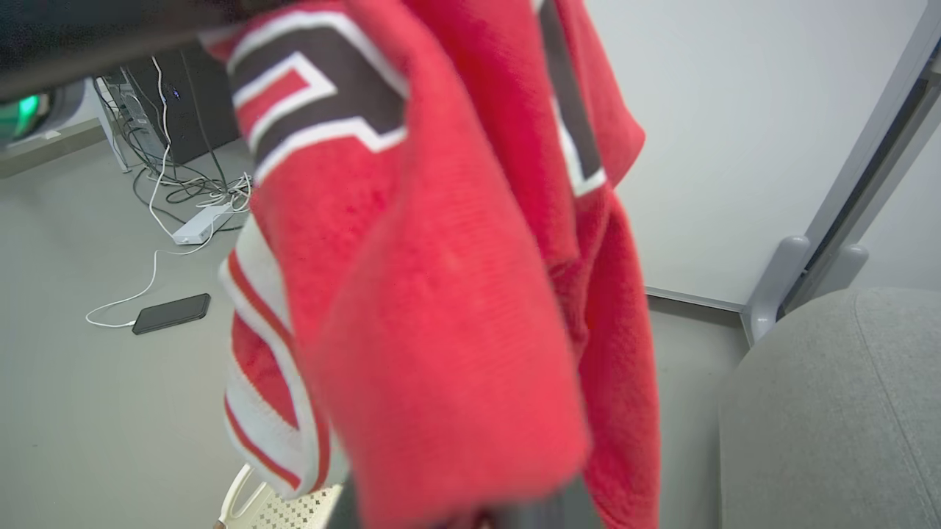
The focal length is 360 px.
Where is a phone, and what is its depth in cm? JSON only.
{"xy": [181, 311], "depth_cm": 83.2}
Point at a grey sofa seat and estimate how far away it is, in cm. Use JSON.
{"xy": [831, 395], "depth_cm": 27.5}
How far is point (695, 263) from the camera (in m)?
0.63
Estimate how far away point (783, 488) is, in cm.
28.1
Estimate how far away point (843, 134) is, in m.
0.44
